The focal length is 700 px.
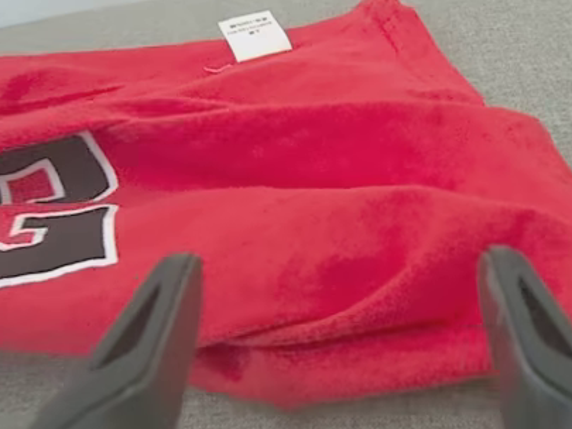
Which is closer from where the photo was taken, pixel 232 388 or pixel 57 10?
pixel 232 388

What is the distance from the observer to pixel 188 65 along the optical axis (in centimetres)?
31.6

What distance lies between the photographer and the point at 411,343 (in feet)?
0.579

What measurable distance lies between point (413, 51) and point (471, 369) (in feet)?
0.531

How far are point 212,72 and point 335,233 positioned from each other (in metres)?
0.146

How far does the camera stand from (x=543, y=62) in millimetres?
277

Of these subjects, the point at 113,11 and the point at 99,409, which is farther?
the point at 113,11

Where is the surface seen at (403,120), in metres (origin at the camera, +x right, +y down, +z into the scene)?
(0.037, -0.030, 0.217)

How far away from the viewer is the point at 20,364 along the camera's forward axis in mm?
215

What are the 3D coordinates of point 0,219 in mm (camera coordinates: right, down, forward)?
(-83, 2, 213)

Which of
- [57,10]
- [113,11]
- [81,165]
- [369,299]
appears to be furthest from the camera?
[57,10]

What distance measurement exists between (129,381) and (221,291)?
0.303 ft

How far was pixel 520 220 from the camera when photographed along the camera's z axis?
169 mm

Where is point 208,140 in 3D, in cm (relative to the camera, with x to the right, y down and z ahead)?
(-2.5, -2.4, 23.1)

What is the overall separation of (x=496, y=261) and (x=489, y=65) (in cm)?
20.1

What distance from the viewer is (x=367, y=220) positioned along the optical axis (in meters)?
0.178

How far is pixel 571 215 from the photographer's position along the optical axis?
0.184 metres

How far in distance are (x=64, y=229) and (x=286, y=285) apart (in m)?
0.069

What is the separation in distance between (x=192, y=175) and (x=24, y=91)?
0.348ft

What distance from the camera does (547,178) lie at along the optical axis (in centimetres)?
19.8

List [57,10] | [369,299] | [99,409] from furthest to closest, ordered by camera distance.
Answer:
1. [57,10]
2. [369,299]
3. [99,409]

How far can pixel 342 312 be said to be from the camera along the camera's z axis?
176 millimetres

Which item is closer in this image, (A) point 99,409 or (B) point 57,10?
(A) point 99,409
